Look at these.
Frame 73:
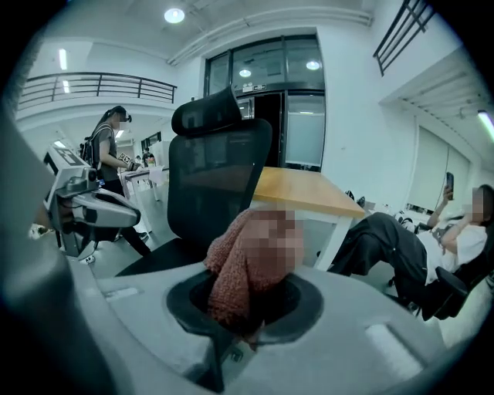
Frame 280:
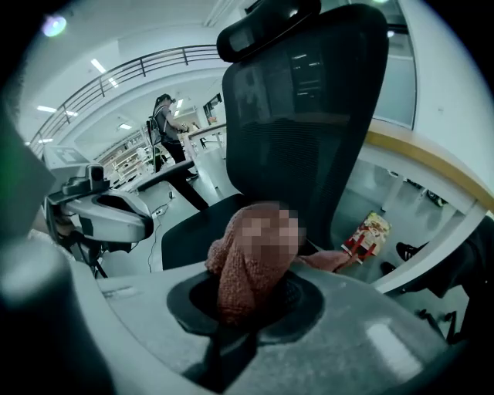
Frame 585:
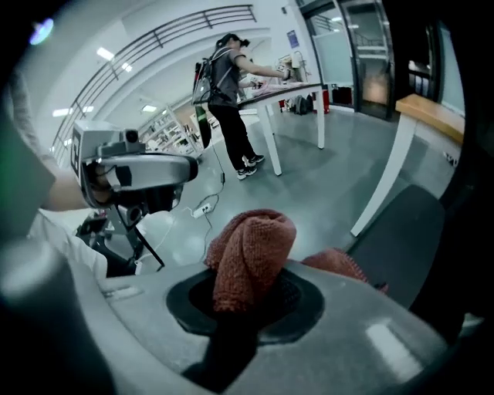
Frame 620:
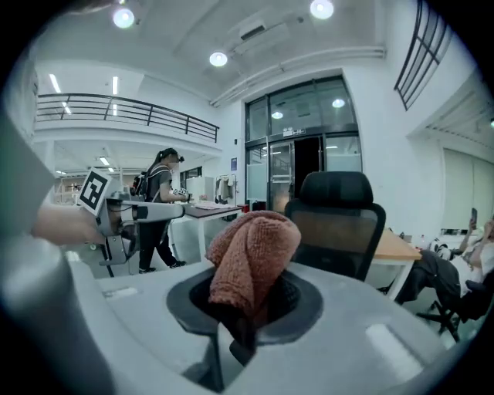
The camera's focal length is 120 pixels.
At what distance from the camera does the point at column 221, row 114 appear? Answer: About 4038 millimeters from the camera.
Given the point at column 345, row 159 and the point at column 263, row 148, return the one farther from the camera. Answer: Looks like the point at column 263, row 148.
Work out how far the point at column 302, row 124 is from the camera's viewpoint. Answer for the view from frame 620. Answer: The point at column 302, row 124 sits about 2817 millimeters away.
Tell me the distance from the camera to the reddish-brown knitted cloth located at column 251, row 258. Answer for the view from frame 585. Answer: Somewhere near 71 millimeters.
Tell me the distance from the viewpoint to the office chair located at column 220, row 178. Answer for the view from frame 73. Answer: It's about 390 millimeters away.
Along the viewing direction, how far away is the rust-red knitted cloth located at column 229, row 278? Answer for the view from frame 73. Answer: Roughly 68 millimeters from the viewpoint.
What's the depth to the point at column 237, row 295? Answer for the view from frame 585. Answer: I'd say 63 millimeters.
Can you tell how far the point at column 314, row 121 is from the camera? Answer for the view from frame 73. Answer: Maybe 2144 millimeters.
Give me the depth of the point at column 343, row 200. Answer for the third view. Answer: 758 millimeters or so.
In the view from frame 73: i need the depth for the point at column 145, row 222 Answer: Roughly 1168 millimeters.
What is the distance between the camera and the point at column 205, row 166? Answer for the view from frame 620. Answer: 4849 millimeters, roughly.
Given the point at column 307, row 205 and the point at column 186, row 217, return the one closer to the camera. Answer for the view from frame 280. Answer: The point at column 307, row 205 is closer to the camera.
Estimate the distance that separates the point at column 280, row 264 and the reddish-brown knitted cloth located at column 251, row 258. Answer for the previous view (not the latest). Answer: 22 millimeters
